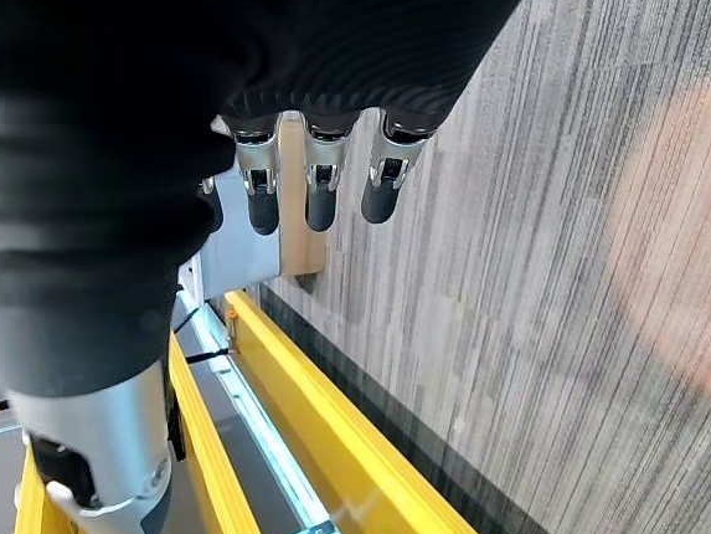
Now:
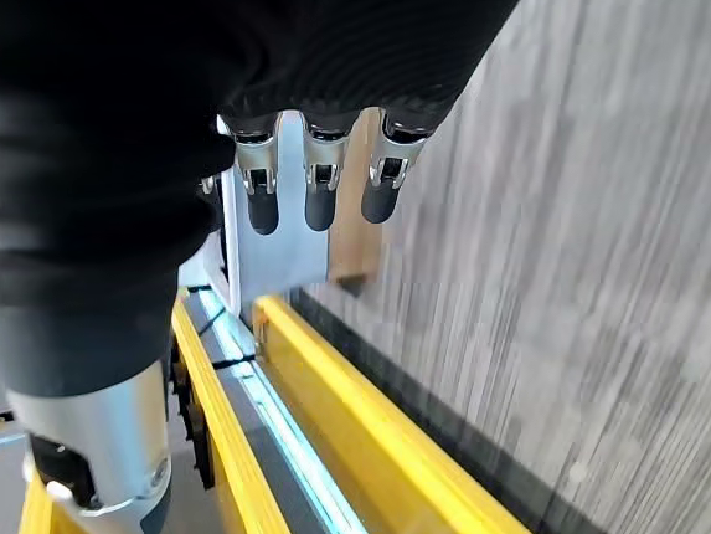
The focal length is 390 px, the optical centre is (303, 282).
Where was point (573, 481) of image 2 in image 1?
[457, 432]
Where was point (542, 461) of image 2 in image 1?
[438, 418]
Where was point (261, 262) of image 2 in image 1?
[221, 262]
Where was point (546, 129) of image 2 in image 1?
[423, 165]
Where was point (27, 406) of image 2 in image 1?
on the gripper
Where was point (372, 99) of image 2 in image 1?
on the gripper
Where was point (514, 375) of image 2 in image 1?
[417, 352]
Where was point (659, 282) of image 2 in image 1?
[494, 278]
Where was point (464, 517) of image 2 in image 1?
[364, 455]
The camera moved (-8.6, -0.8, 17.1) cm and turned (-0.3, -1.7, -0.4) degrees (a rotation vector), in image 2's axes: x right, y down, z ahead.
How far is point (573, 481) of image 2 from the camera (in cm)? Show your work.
Match in image 1: (457, 432)
Lens distortion: small
Corrected for the turn = (457, 432) rotated by (0.3, 1.7, 0.4) degrees = (469, 433)
Parallax in x = 469 − 573 = -104 px
Pixels from centre = 469 − 303 = 166 px
Depth = (focal length × move right − pixels from centre × move ahead) ÷ parallax = (390 × (-8.6) − 166 × 17.1) ÷ (-104) = (-3354 − 2838.6) ÷ (-104) = -6192.6 ÷ (-104) = 59.5 cm
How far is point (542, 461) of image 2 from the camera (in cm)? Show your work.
Match in image 1: (438, 418)
Lens distortion: small
Corrected for the turn = (438, 418) rotated by (0.3, 1.7, 0.4) degrees = (450, 418)
Parallax in x = 450 − 542 = -92 px
Pixels from centre = 450 − 303 = 147 px
Depth = (focal length × move right − pixels from centre × move ahead) ÷ parallax = (390 × (-8.6) − 147 × 17.1) ÷ (-92) = (-3354 − 2513.7) ÷ (-92) = -5867.7 ÷ (-92) = 63.8 cm
